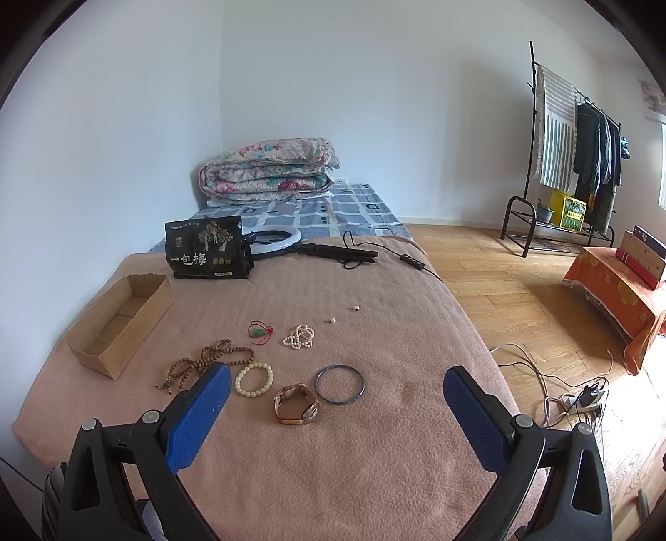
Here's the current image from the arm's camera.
Which of the surface at [206, 354] and the surface at [546, 251] is at the greater distance from the camera?
the surface at [546, 251]
Compute the depth difference, the surface at [335, 174] minus the surface at [209, 184]. Give it in m. Round it.
0.5 m
Q: distance between the surface at [198, 422] and the surface at [335, 174]? Give it in m. Round it.
1.8 m
What's nearer the camera in this picture, the surface at [501, 166] or the surface at [198, 422]?
the surface at [198, 422]
From this vantage point, how far off is the surface at [449, 235]? Give it in m. Round it.
1.7 m
